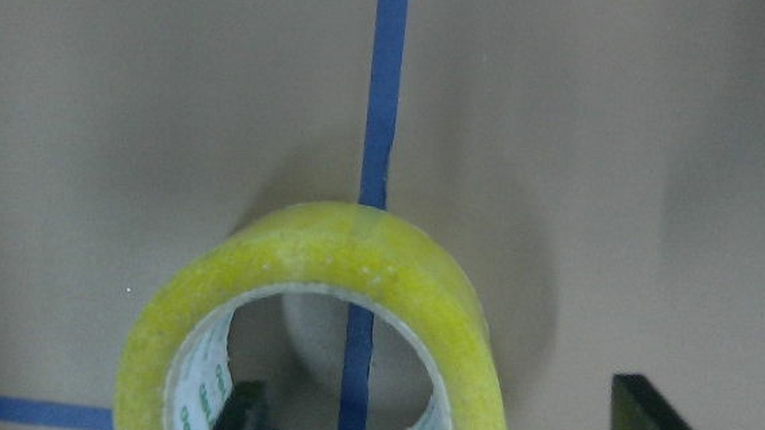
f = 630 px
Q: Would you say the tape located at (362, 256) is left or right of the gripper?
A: Should be left.
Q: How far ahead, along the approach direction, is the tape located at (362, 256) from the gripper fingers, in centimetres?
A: Approximately 0.7 centimetres.
